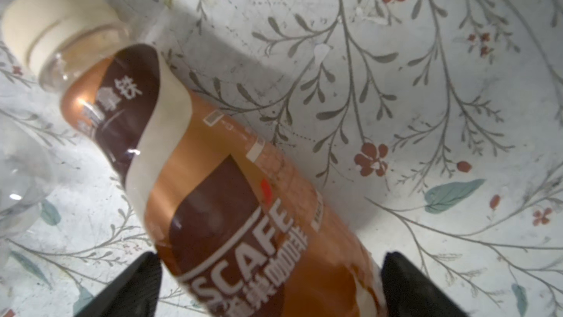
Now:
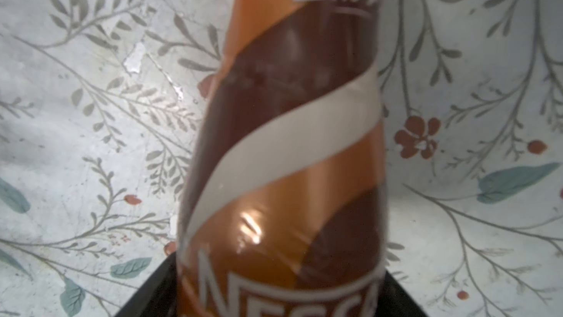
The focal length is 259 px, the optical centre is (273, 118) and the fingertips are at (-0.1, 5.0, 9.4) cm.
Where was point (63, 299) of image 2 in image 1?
[75, 308]
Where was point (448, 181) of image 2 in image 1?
[400, 195]
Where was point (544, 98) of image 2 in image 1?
[462, 129]
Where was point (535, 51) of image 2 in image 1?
[449, 95]
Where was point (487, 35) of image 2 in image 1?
[413, 84]
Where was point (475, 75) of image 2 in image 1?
[409, 112]
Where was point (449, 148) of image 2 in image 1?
[397, 167]
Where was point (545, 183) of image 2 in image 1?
[476, 196]
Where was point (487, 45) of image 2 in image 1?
[414, 91]
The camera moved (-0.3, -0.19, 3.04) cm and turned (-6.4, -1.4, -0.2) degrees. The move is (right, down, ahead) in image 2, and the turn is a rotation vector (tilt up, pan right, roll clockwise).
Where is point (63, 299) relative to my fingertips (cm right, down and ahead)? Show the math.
Same point in image 1: (75, 308)
Lens distortion: small
Corrected for the turn = (75, 308) rotated by (6.4, 1.4, 0.2) degrees = (97, 263)
Shift in y = 263 − 299 = -36 px
Pixels from centre = 263 − 118 = 145 px
Depth = (focal length × move down − pixels from centre × move ahead) / shift = (259 × (-0.19) − 145 × 3.04) / (-36) = (-49.21 − 440.8) / (-36) = -490.01 / (-36) = 13.6 cm
Right of the camera ≈ -11.0 cm
Down from the camera ≈ 8.9 cm
From the fingertips = (right, down, depth) − fingertips = (-11.0, 8.9, 13.6) − (-0.1, 5.0, 9.4) = (-10.9, 3.9, 4.2) cm
Between the fingers? no
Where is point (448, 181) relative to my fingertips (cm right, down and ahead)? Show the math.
Same point in image 1: (400, 195)
Lens distortion: small
Corrected for the turn = (400, 195) rotated by (6.4, 1.4, 0.2) degrees = (404, 166)
Shift in x = 404 − 448 = -44 px
Pixels from centre = 404 − 273 = 131 px
Depth = (focal length × move right − pixels from centre × move ahead) / shift = (259 × (-0.3) − 131 × 3.04) / (-44) = (-77.7 − 398.24) / (-44) = -475.94 / (-44) = 10.8 cm
Right of the camera ≈ 7.4 cm
Down from the camera ≈ 2.5 cm
From the fingertips = (right, down, depth) − fingertips = (7.4, 2.5, 10.8) − (-0.1, 5.0, 9.4) = (7.5, -2.5, 1.4) cm
Between the fingers? no
